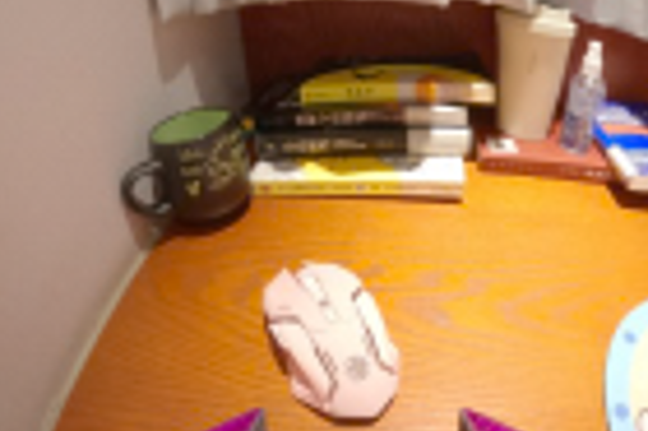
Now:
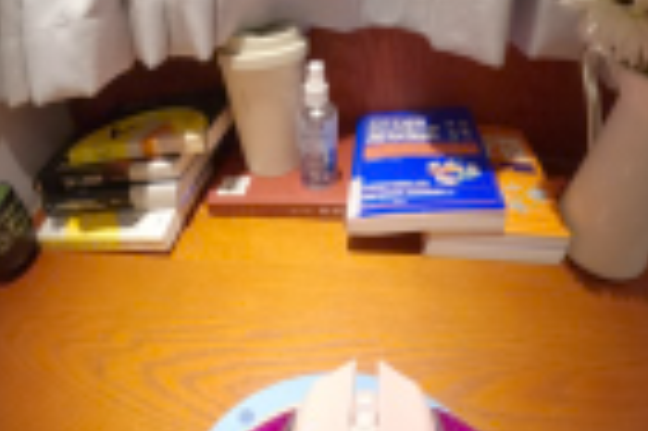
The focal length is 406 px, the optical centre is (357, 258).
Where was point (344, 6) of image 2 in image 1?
[590, 1]
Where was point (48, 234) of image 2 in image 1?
[270, 176]
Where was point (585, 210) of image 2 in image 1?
out of view
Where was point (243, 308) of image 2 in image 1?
[567, 249]
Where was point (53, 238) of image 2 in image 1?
[282, 180]
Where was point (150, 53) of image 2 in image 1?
out of view
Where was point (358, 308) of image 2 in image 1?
out of view
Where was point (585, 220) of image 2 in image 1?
out of view
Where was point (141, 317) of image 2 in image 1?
[463, 259]
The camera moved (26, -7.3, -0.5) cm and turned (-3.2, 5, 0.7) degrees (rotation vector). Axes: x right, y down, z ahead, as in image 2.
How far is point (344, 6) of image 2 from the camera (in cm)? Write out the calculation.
Match in image 1: (590, 1)
Lens distortion: too large to triangulate
Depth ≈ 36.2 cm
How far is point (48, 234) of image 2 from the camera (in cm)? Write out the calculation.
Match in image 1: (270, 176)
Lens distortion: too large to triangulate
Depth ≈ 39.3 cm
